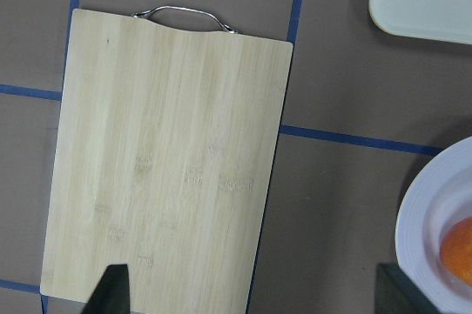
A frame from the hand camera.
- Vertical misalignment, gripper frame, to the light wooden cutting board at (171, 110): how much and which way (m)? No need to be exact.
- Up: 0.05 meters
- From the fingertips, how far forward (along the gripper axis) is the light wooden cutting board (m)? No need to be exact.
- 0.30 meters
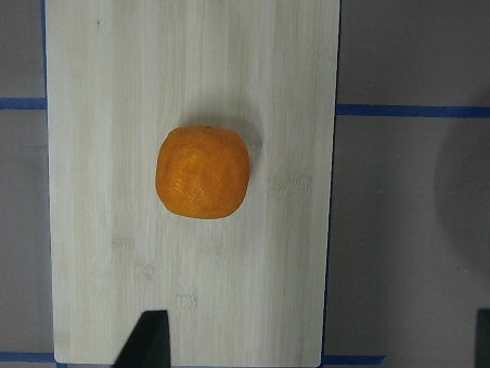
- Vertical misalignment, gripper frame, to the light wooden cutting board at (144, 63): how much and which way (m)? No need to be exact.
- Up: 0.09 meters
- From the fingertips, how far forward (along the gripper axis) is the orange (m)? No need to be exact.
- 0.21 meters
